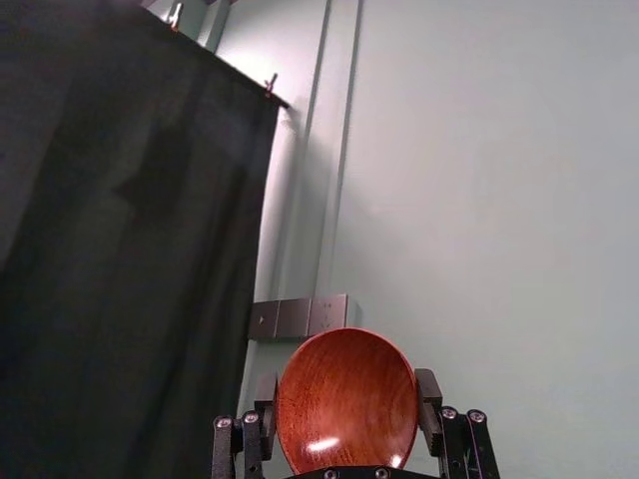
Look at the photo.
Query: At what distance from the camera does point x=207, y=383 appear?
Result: About 83.1 centimetres
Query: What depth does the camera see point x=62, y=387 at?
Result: About 68.6 centimetres
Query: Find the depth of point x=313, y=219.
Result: About 97.4 centimetres
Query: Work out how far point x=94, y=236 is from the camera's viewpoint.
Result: About 77.1 centimetres
